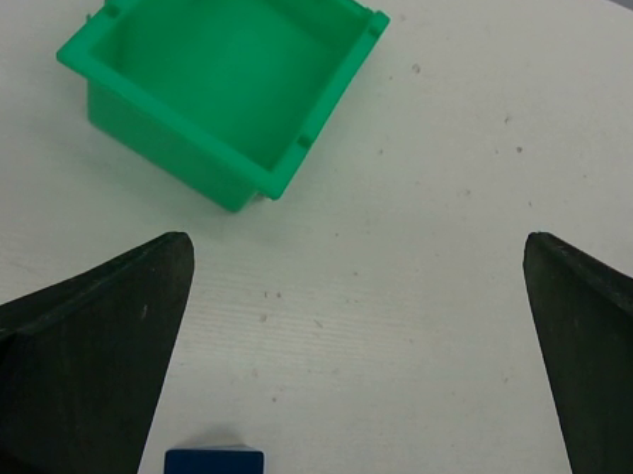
Q1. If this image were split down the middle into two tiles, which tile would hold the part of the green plastic bin @ (218, 64), left or right?
A1. left

Q2. To turn away from the green plastic bin @ (218, 64), should the wrist camera pan right or left?
A2. right

